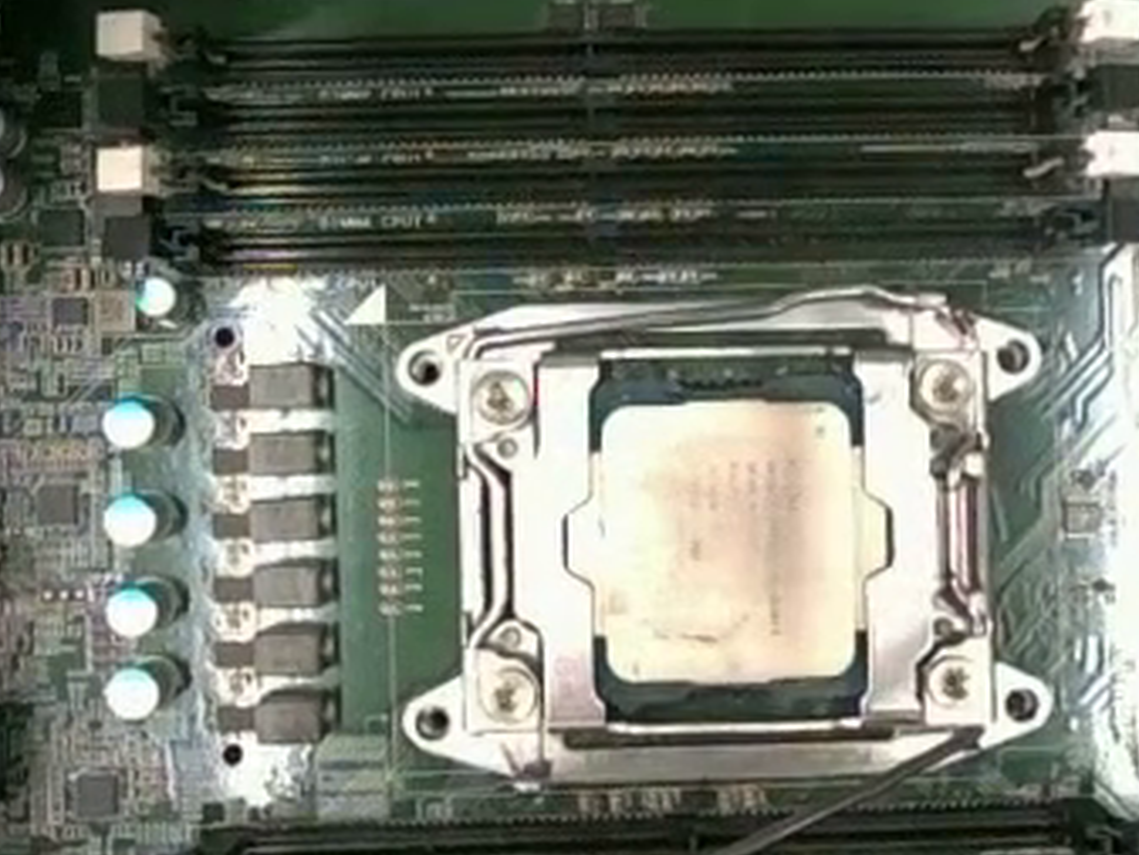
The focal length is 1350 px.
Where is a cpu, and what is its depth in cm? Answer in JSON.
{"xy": [721, 539], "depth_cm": 20.9}
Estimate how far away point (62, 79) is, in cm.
21.6
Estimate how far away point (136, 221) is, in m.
0.20
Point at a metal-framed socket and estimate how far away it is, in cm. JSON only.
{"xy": [495, 545], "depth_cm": 21.2}
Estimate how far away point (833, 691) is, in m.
0.21
